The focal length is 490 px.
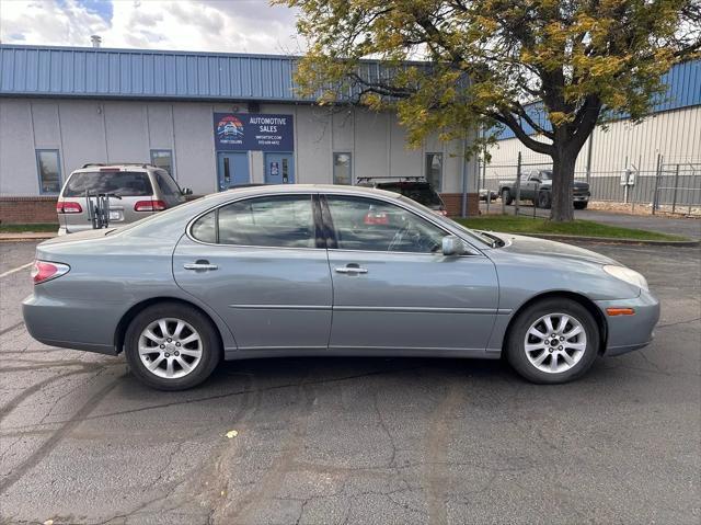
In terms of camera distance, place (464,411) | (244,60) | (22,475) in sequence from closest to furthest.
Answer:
(22,475), (464,411), (244,60)

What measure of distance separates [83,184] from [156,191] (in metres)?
1.15

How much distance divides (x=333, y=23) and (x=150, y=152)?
7.28 m

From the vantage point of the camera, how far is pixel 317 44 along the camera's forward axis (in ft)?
44.4

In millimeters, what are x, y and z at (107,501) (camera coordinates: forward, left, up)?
(2576, 1264, -1244)

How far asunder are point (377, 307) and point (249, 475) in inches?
58.5

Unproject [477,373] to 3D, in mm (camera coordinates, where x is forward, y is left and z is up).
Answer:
(4211, -1077, -942)

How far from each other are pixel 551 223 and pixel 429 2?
690 cm

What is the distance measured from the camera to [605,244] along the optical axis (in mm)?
12312

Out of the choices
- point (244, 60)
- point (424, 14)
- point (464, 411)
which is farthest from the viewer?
point (244, 60)

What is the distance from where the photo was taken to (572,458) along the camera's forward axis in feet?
9.74

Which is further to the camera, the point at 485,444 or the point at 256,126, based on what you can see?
the point at 256,126

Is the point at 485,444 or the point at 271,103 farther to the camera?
the point at 271,103

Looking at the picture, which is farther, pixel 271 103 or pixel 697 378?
pixel 271 103

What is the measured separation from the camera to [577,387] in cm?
393

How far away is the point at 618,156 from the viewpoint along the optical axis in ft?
87.7

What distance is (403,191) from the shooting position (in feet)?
30.7

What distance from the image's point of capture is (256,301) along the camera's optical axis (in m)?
3.72

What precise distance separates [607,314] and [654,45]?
33.1 ft

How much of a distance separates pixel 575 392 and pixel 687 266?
7.25 metres

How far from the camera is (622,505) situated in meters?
2.55

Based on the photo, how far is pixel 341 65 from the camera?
13.4 metres

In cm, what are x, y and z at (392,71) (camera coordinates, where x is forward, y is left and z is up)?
(1545, -132, 595)
